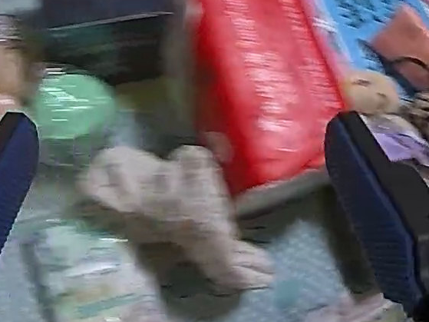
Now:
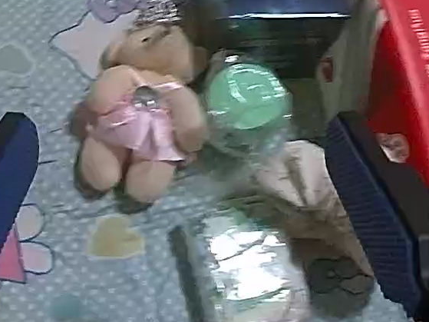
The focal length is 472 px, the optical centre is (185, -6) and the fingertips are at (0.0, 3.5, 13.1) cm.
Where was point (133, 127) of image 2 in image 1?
out of view
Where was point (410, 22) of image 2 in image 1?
[229, 11]
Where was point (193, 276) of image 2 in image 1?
[41, 285]
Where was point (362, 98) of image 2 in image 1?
[192, 96]
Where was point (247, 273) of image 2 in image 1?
[90, 281]
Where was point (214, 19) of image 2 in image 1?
[37, 34]
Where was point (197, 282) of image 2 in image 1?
[44, 290]
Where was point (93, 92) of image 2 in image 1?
out of view
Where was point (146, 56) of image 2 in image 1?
out of view
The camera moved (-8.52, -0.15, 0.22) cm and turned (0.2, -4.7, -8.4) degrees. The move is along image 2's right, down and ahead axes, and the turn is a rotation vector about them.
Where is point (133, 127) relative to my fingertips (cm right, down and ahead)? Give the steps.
Same point in image 1: out of view, so can't triangulate
Estimated depth ≈ 23.4 cm
Right of the camera ≈ -2.7 cm
Down from the camera ≈ 6.8 cm
Offset = (right, down, depth) − fingertips = (-2.7, 6.8, 23.4) − (0.0, 3.5, 13.1) = (-2.7, 3.3, 10.3) cm
Is that point where the fingertips would close? no
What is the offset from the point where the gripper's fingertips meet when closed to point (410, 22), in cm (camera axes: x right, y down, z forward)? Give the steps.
Same point in image 1: (229, 11)
Lens distortion: too large to triangulate
Estimated depth ≈ 24.4 cm
Right of the camera ≈ 12.7 cm
Down from the camera ≈ 1.6 cm
Offset = (right, down, depth) − fingertips = (12.7, 1.6, 24.4) − (0.0, 3.5, 13.1) = (12.7, -1.9, 11.3) cm
Is that point where the fingertips would close? no
